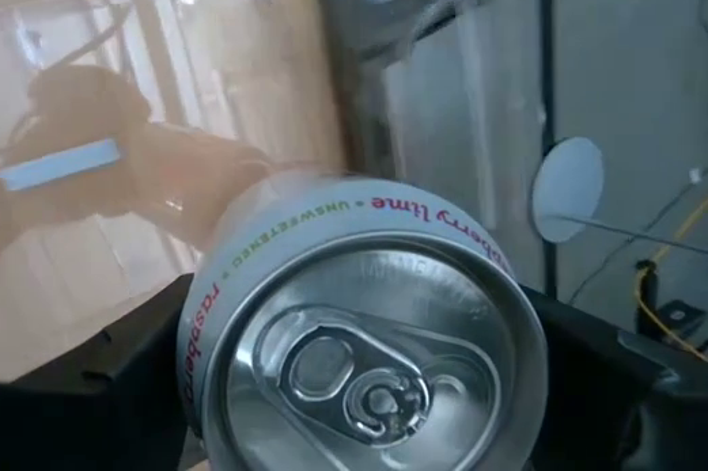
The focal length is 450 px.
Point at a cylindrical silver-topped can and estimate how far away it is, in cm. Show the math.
Location: (364, 350)
Endpoints: (181, 321), (537, 321)
Size in pixels = 537 - 181 = 356 px
Real size: about 6.0 cm
Depth = focal length * real size / size in pixels = 450 * 6.0 / 356 = 7.6 cm
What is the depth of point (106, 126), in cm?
17.9
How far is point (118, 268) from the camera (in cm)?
19.4
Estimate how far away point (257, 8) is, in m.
0.19
